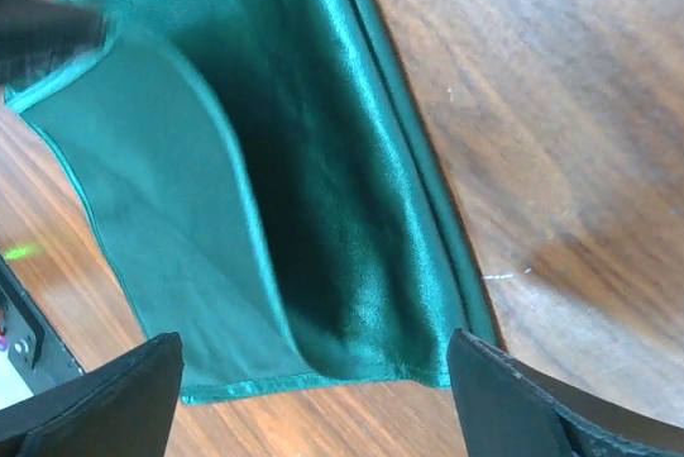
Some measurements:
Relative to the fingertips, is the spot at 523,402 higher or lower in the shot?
lower

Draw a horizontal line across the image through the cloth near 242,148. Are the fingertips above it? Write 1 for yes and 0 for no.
0

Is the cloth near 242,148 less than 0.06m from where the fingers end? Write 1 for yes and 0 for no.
0

